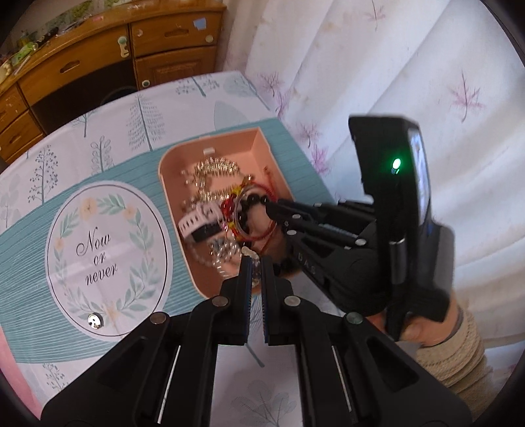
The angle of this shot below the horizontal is 65°.
